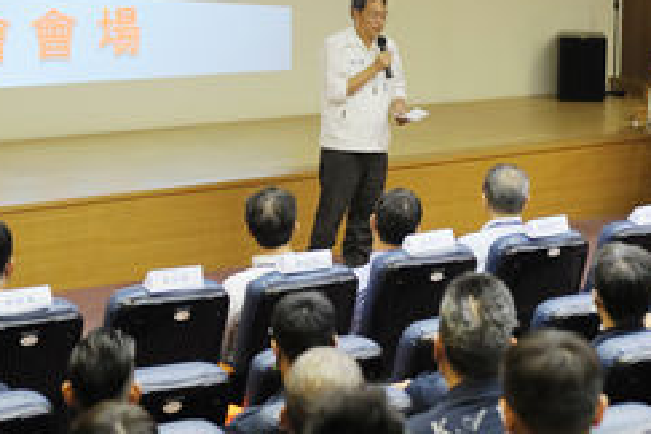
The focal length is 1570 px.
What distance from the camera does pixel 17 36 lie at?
370 inches

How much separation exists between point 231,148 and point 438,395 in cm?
574

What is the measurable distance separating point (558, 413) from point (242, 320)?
2315mm

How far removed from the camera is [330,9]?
10.6 meters

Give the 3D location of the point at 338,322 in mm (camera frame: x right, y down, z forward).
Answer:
(45, 339, 5090)

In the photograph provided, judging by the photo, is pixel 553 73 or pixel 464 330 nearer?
pixel 464 330

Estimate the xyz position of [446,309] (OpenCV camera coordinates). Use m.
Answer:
(0.27, 0.20, 3.46)

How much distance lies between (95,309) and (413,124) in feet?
10.4

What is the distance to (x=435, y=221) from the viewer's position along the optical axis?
29.7ft

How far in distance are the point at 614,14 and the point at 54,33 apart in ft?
14.8

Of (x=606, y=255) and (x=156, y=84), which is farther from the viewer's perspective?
(x=156, y=84)

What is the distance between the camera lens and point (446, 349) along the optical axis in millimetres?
3488

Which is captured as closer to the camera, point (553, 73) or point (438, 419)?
point (438, 419)

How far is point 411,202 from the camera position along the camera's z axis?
567cm

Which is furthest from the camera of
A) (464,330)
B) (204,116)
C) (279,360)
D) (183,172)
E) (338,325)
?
(204,116)

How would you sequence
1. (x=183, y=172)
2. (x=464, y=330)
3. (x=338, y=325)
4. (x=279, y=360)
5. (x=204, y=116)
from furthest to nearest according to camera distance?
1. (x=204, y=116)
2. (x=183, y=172)
3. (x=338, y=325)
4. (x=279, y=360)
5. (x=464, y=330)

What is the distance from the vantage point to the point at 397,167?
8783mm

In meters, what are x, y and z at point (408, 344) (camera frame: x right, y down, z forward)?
(0.23, 0.35, 4.34)

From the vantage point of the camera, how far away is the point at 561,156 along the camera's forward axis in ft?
31.1

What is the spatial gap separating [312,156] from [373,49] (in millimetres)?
1612

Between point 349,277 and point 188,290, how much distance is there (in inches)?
19.6

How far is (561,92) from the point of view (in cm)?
1131

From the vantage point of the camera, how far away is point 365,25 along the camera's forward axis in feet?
24.8
